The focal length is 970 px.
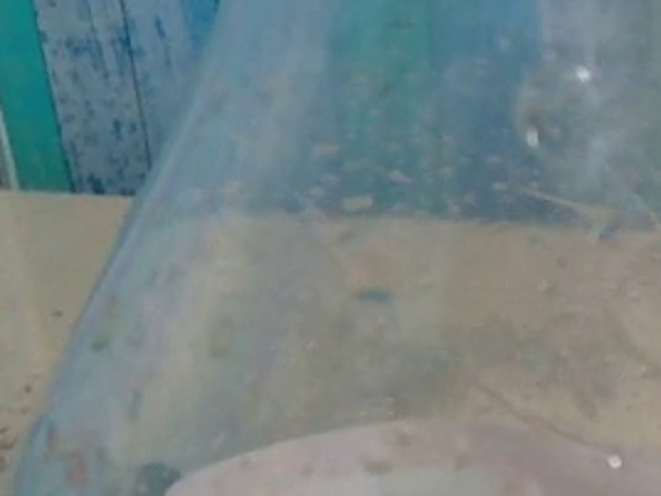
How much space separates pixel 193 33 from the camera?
754 mm

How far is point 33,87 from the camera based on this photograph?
32.62 inches

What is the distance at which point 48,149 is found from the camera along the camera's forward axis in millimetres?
851

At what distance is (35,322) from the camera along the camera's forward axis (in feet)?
1.938

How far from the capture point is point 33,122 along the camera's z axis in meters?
0.843
